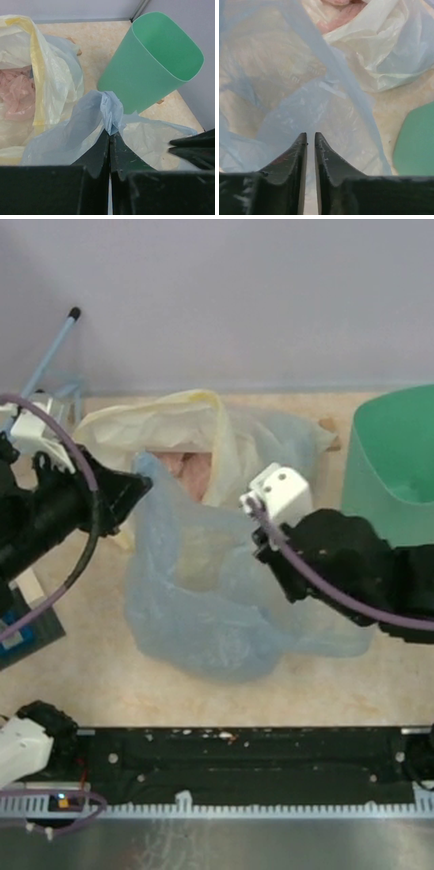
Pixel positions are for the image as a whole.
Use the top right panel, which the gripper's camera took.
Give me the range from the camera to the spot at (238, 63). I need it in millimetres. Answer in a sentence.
Relative to the camera, the spot at (238, 63) sits at a depth of 387 millimetres.

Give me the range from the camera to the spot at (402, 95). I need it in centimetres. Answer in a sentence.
The range from the camera to the spot at (402, 95) is 50.4 centimetres.

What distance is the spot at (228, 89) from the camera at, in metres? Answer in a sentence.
The camera sees the spot at (228, 89) at a depth of 0.384 metres.

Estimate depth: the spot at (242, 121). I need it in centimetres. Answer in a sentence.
Measured from the camera, the spot at (242, 121) is 38.8 centimetres away.

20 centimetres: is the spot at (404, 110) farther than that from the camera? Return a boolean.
True

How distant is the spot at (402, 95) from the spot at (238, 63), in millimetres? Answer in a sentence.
Measured in 3D, the distance from the spot at (238, 63) to the spot at (402, 95) is 398 millimetres.

